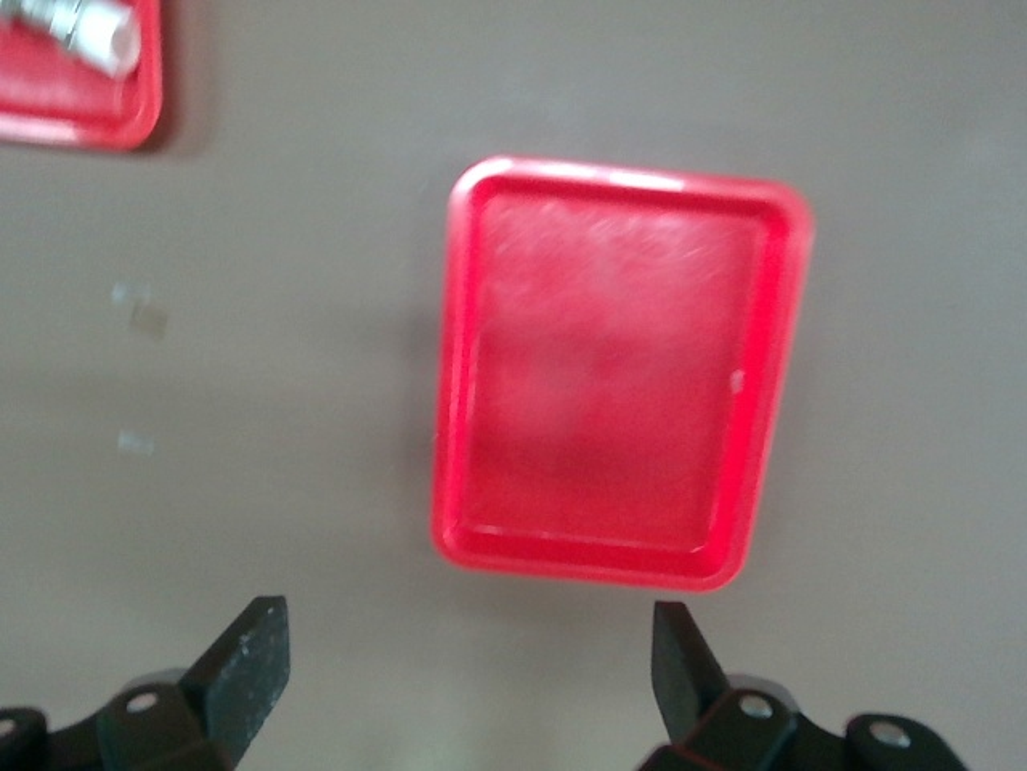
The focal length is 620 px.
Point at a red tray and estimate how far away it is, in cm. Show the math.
Location: (621, 301)
Endpoints: (595, 579), (635, 170)
Size in pixels = sqrt((635 - 595)**2 + (579 - 170)**2) = 411 px
Physical size ~ 33.1 cm
Distance = focal length * physical size / size in pixels = 620 * 33.1 / 411 = 49.9 cm
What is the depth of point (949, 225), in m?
0.473
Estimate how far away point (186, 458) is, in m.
0.549
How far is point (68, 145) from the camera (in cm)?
48.8
